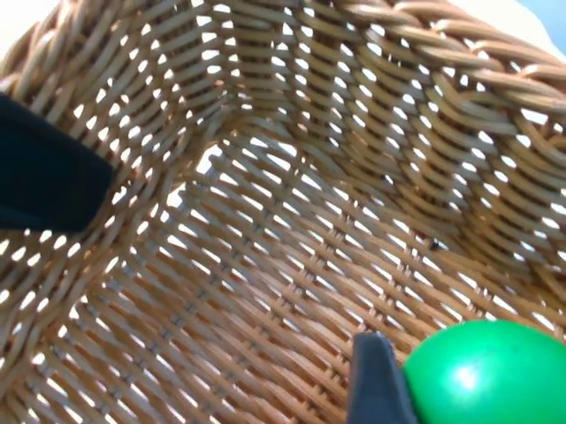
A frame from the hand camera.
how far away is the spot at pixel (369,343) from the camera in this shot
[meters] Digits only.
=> 0.111
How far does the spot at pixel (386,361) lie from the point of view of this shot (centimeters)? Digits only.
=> 10.2
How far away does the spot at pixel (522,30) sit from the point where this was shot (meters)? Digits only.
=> 0.405
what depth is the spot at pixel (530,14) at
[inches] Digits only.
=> 16.3
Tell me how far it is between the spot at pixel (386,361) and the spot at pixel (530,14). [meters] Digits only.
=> 0.402
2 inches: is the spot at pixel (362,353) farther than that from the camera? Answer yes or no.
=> yes
